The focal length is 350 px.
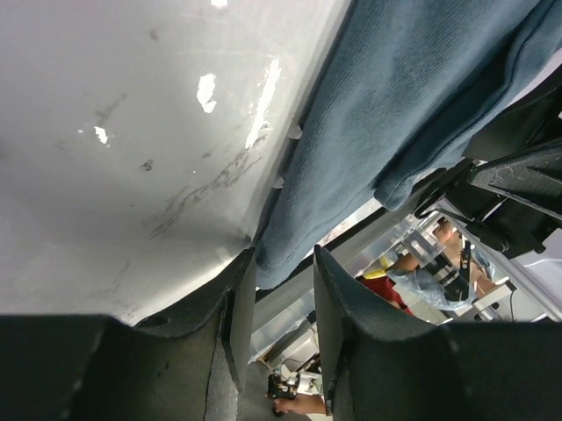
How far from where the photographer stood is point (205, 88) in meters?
0.065

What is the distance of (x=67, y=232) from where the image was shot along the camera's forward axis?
7.0cm

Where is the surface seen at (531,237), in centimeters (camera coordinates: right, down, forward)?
(32.2, 3.3, 44.6)

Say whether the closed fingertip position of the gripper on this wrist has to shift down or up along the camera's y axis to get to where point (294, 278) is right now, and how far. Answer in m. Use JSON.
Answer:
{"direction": "down", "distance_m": 0.039}

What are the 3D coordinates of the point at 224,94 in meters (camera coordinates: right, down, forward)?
(-0.013, -0.024, 0.069)

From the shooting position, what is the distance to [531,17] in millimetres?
131

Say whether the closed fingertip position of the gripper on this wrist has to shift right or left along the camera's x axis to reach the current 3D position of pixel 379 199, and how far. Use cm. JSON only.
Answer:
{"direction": "right", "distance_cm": 5.4}

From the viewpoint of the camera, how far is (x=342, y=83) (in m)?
0.086

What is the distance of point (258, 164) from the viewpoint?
102 millimetres

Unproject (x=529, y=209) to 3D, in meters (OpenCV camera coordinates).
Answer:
(0.327, -0.004, 0.458)

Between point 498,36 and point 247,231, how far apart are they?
12.2 cm

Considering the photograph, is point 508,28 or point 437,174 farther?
point 437,174

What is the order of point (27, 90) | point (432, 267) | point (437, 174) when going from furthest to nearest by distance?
point (432, 267), point (437, 174), point (27, 90)

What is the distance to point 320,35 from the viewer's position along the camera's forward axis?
2.96 inches

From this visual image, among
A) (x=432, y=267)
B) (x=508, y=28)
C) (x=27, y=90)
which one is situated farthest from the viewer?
(x=432, y=267)

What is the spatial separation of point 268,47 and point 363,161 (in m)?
0.070

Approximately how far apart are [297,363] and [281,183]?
103.4 cm

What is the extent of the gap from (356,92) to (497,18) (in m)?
0.059

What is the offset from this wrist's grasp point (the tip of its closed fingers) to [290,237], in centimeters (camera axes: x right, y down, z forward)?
(0.3, -0.8, -1.1)

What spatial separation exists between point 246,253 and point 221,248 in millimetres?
10

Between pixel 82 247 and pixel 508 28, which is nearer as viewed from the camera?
pixel 82 247

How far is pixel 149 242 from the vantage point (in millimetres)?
94

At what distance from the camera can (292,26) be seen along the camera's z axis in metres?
0.067

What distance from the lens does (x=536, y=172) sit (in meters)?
0.242

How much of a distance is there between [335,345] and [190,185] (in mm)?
53

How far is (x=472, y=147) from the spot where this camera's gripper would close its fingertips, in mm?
226
